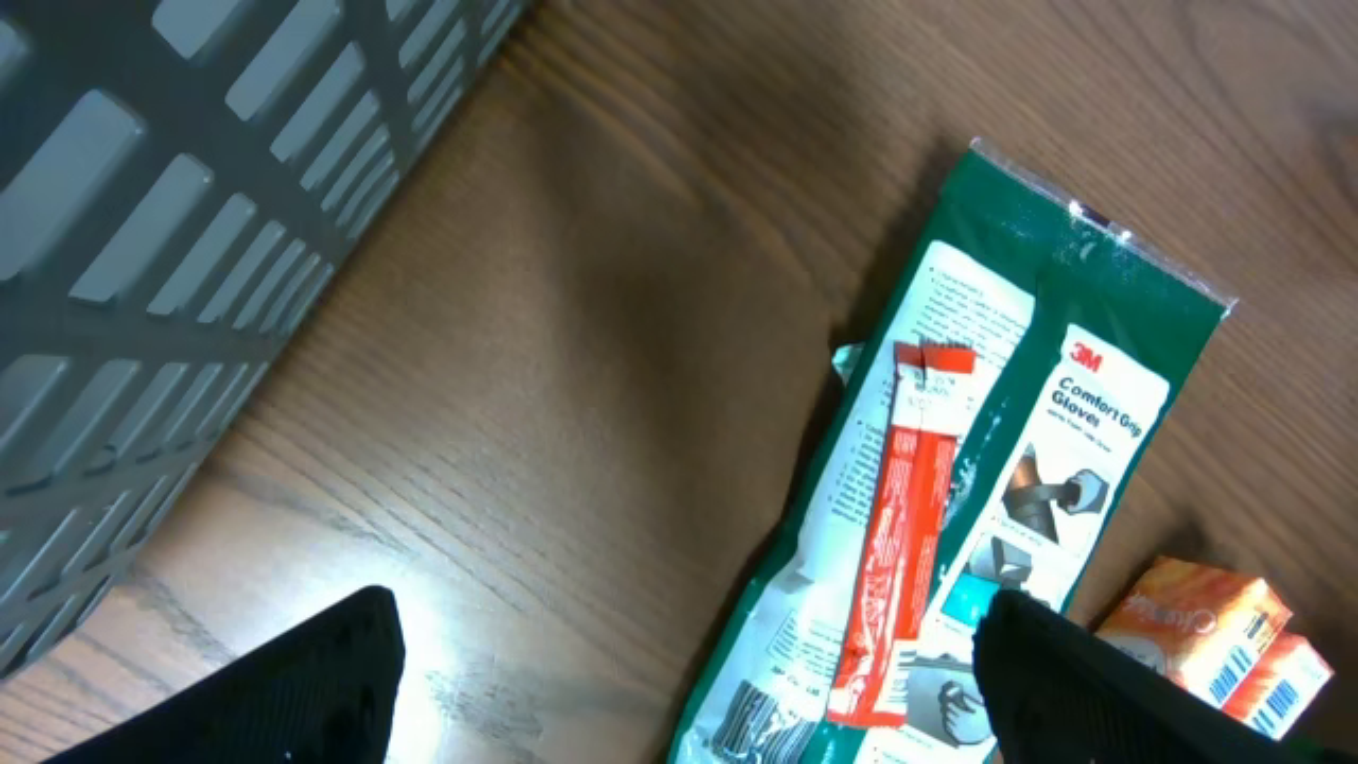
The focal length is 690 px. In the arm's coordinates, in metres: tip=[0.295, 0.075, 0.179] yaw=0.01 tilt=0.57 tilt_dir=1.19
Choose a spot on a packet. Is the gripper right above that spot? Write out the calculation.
Packet: at (930, 368)
Spot straight below the gripper: (569, 496)
Offset right in the picture ~ 0.136 m
Offset up in the picture ~ 0.052 m
Picture right, in the arm's axes = (cos(yaw), sin(yaw)) = (cos(0.01), sin(0.01)) = (1.000, 0.010)
Picture up, in the arm's axes = (-sin(yaw), cos(yaw)) = (-0.010, 1.000)
Move = offset right * picture right + offset up * picture up = 0.136 * (1.000, 0.010) + 0.052 * (-0.010, 1.000) = (0.135, 0.053) m
Goal = tip + move = (0.295, 0.075) + (0.135, 0.053) = (0.430, 0.128) m
Distance to move = sqrt(0.135**2 + 0.053**2) = 0.145 m
Lined up (within 0.02 m)? 0.145 >= 0.02, so no
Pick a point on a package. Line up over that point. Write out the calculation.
Package: at (1034, 287)
Spot straight below the gripper: (569, 496)
Offset right in the picture ~ 0.179 m
Offset up in the picture ~ 0.085 m
Picture right, in the arm's axes = (cos(yaw), sin(yaw)) = (cos(0.01), sin(0.01)) = (1.000, 0.010)
Picture up, in the arm's axes = (-sin(yaw), cos(yaw)) = (-0.010, 1.000)
Move = offset right * picture right + offset up * picture up = 0.179 * (1.000, 0.010) + 0.085 * (-0.010, 1.000) = (0.178, 0.087) m
Goal = tip + move = (0.295, 0.075) + (0.178, 0.087) = (0.473, 0.162) m
Distance to move = sqrt(0.178**2 + 0.087**2) = 0.198 m
Lined up before moving (within 0.02 m)? 0.198 >= 0.02, so no
